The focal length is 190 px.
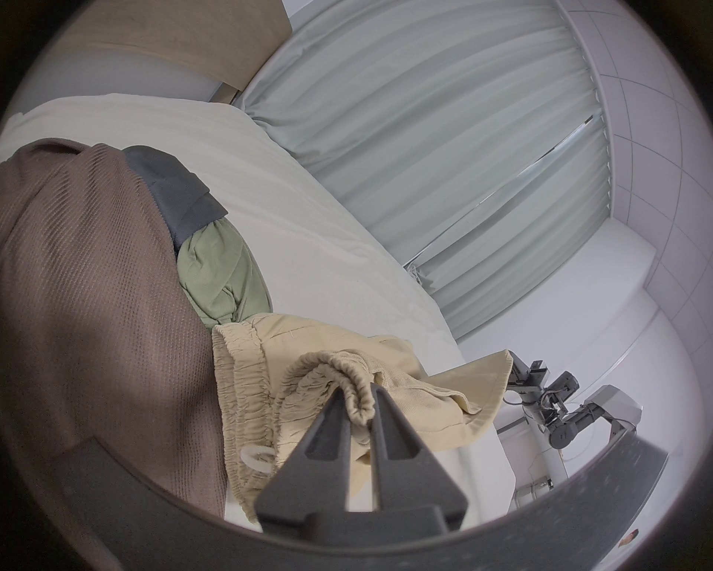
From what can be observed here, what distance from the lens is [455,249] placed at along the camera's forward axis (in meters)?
1.324

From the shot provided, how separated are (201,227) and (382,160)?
104.2cm

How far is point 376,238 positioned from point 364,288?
0.826 metres

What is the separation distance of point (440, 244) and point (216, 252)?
138.8cm

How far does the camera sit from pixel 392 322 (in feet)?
1.671

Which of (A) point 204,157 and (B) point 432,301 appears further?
(B) point 432,301

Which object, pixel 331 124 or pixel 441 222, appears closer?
pixel 331 124

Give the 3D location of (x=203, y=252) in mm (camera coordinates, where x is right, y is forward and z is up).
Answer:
(-134, 141, 29)

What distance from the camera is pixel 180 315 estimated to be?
0.104m

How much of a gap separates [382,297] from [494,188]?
118.5 cm

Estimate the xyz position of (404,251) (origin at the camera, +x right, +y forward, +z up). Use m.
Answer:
(0.336, 1.325, 0.241)

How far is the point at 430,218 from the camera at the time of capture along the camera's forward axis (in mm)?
1170

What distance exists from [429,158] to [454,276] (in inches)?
37.14

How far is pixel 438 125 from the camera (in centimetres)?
80.4

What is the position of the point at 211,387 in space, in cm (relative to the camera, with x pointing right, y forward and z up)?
(-10.4, 10.8, -7.3)

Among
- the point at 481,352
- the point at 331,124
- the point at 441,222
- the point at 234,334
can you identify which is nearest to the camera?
the point at 234,334

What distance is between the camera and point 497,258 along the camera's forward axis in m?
1.409

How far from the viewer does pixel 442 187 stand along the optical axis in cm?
103.6

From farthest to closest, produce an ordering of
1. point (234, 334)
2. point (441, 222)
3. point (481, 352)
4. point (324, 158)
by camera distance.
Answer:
point (481, 352), point (441, 222), point (324, 158), point (234, 334)

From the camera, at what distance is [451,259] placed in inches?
53.56

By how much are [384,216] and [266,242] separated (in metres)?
0.988

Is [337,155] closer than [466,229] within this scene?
Yes

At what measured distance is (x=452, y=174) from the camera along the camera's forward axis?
981 millimetres
